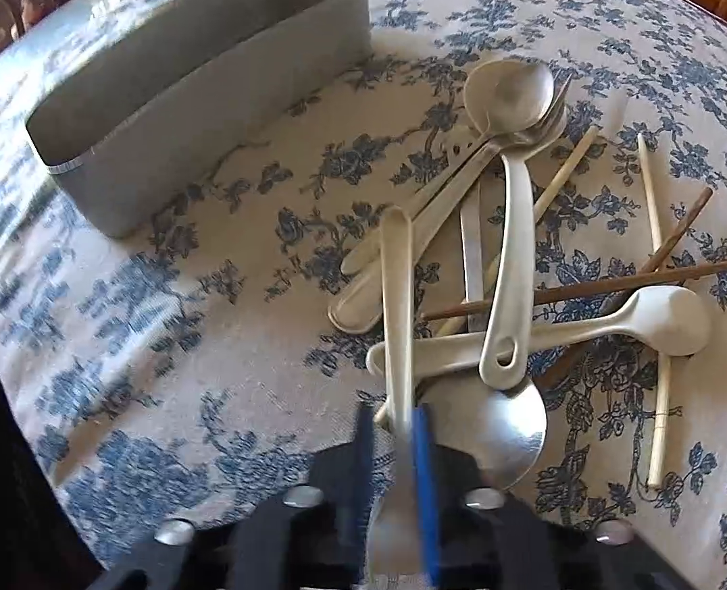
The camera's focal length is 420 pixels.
[INFO] the white plastic spoon seen at 398,292 distance to camera: 14.7 cm
[INFO] farther from viewpoint the spot at 395,69 vs the metal spoon seen at 511,427: The spot at 395,69
[INFO] camera range to the spot at 68,191: 15.3 cm
[INFO] camera-to-spot at 444,374 distance: 13.8 cm
[INFO] camera-nearest of the spot at 190,312 and the spot at 438,368: The spot at 438,368
